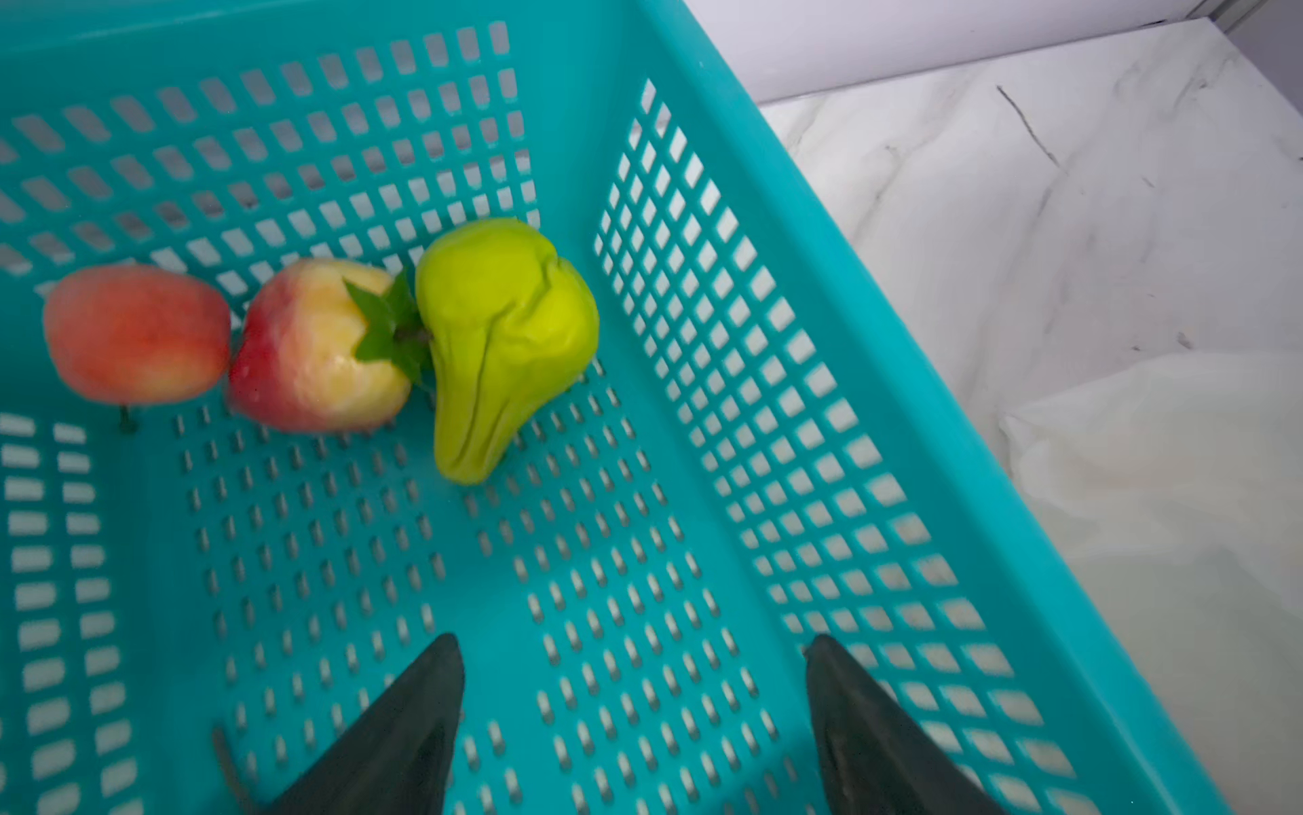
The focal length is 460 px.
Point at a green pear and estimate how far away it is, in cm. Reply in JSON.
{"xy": [505, 337], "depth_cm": 15.8}
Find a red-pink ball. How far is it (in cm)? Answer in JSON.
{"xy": [134, 330], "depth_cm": 13.5}
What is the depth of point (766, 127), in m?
0.131
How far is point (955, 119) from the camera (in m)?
0.310
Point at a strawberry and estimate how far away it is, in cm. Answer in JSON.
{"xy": [315, 352], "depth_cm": 14.9}
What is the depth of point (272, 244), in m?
0.169
